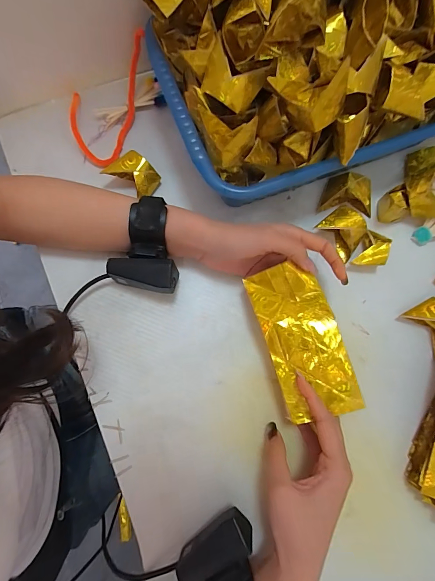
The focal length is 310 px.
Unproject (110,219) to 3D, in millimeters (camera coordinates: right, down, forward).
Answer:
(-108, -72, 315)

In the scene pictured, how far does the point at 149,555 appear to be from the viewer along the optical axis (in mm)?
298

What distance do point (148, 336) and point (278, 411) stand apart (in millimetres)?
161

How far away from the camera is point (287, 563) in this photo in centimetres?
24.5

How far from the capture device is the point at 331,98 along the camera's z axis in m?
0.249

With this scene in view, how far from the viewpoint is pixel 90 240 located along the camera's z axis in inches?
12.91

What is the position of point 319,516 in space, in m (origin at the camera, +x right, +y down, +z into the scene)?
(0.082, 0.181, 0.251)

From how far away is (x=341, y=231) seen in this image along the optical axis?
35.9 cm

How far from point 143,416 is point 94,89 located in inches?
16.36

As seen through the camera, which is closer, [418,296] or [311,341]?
[311,341]

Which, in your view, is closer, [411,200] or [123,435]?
[123,435]

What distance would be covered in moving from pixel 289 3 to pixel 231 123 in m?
0.100

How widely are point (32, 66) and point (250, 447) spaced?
19.92 inches

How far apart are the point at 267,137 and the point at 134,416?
31.3 cm

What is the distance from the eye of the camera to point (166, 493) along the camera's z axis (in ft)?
1.027

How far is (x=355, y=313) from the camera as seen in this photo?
36.1 centimetres

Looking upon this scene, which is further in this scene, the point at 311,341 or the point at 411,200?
the point at 411,200

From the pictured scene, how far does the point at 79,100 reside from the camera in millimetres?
399

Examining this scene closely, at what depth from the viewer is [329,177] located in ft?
1.276

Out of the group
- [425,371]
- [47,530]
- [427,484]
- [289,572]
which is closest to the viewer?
[289,572]

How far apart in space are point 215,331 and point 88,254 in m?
0.169

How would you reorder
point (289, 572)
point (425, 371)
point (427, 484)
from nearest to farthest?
point (289, 572)
point (427, 484)
point (425, 371)

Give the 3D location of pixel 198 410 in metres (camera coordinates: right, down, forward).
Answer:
(-0.020, 0.128, 0.333)
